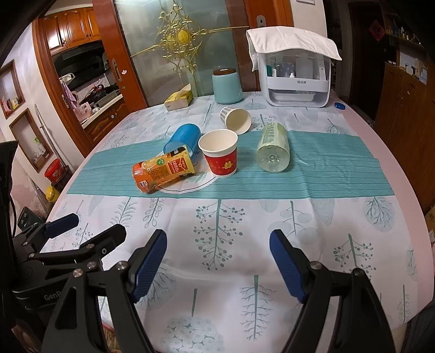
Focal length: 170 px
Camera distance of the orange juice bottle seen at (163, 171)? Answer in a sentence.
The orange juice bottle seen at (163, 171) is at a depth of 30.2 centimetres.

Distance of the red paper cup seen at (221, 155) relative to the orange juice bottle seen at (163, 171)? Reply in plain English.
Straight-line distance, the orange juice bottle seen at (163, 171) to the red paper cup seen at (221, 155): 11.4 centimetres.

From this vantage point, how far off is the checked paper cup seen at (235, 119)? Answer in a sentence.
The estimated depth of the checked paper cup seen at (235, 119) from the camera is 40.0 centimetres.

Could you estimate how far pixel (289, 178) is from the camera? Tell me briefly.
Pixel (289, 178) lies at roughly 29.4 centimetres from the camera.

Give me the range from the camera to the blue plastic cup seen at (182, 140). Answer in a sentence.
Relative to the camera, the blue plastic cup seen at (182, 140) sits at a depth of 33.7 centimetres.

